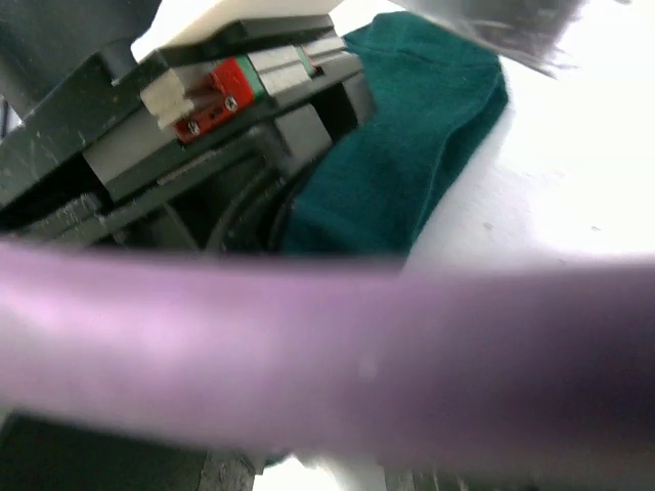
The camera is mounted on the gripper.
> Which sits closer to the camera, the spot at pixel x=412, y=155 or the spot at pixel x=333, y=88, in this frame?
The spot at pixel x=333, y=88
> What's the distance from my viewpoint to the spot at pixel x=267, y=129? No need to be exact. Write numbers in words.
Seven centimetres
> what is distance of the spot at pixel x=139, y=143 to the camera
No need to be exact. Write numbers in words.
Eight centimetres
